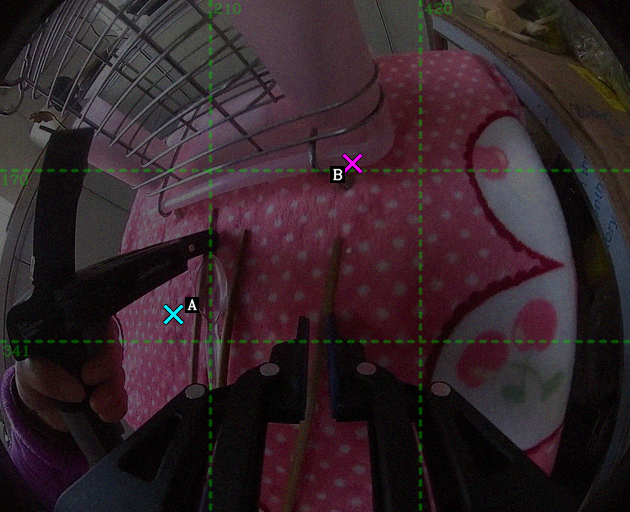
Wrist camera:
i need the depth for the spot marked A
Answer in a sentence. In camera coordinates, the spot marked A has a depth of 0.198 m.
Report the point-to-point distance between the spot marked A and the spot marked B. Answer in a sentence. A string stretched from the spot marked A to the spot marked B would measure 0.202 m.
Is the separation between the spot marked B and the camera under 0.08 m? no
